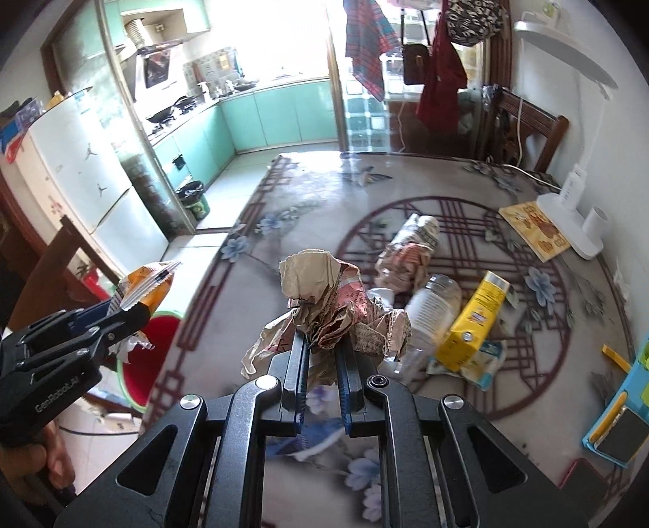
### Estimate the camera's range to the spot at pixel (282, 366). [centimeters] A rough figure will do. Leave out the unit.
9

### At what distance from the camera does the yellow carton at (474, 325) appear, in centimeters? A rough figure will do. Leave out the unit.
22

### How much is the distance from the yellow carton at (474, 325) to the spot at pixel (282, 366), in centimeters? A rough figure will do. Leave out the unit.
22

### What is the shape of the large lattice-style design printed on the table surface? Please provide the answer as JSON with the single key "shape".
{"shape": "circle"}

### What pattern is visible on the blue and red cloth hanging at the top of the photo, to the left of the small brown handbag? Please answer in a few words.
A checked (plaid) pattern

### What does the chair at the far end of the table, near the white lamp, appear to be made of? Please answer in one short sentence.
The chair appears to be made of wood.

### Please report the distance between the lens and the spot at pixel (496, 202). [centimeters] A rough figure will do. Leave out the unit.
45

